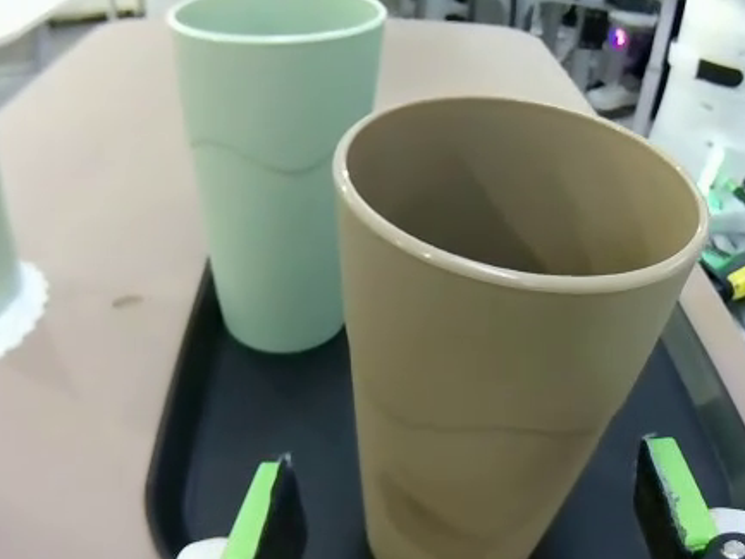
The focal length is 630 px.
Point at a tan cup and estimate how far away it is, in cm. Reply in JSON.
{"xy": [523, 243], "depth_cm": 18.9}
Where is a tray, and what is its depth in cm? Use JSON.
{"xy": [245, 406], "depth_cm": 26.9}
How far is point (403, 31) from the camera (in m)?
0.745
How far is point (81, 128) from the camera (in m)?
0.479
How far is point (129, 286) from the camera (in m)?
0.326
